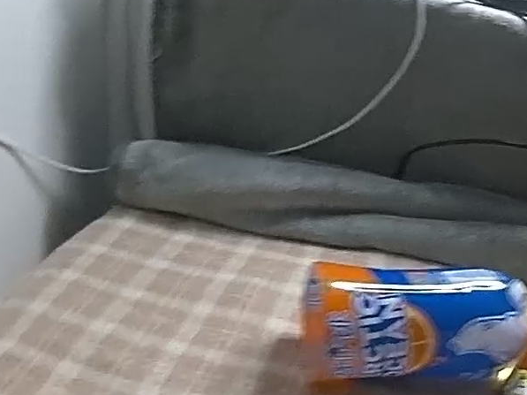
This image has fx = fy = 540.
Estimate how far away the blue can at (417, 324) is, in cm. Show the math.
Physical span ≈ 5.8 cm
Edge pixels: (417, 269), (417, 376)
Span in pixels = 376 - 269 = 107 px
Depth = focal length * physical span / span in pixels = 540 * 5.8 / 107 = 29.3 cm
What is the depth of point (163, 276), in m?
0.362
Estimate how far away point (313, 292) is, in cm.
28.0
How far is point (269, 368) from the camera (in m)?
0.302
